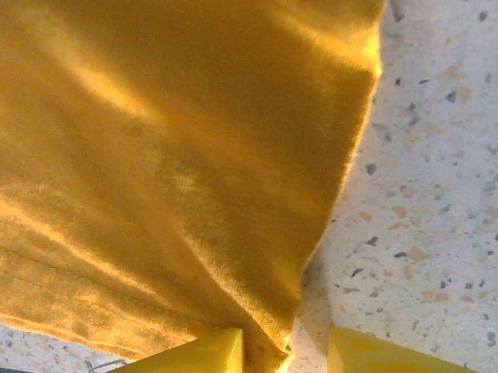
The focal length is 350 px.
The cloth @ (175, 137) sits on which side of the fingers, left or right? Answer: left
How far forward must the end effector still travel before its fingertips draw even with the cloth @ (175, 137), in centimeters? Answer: 0.8
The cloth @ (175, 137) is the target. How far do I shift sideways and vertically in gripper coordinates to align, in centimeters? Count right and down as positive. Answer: [-2.4, -5.4]
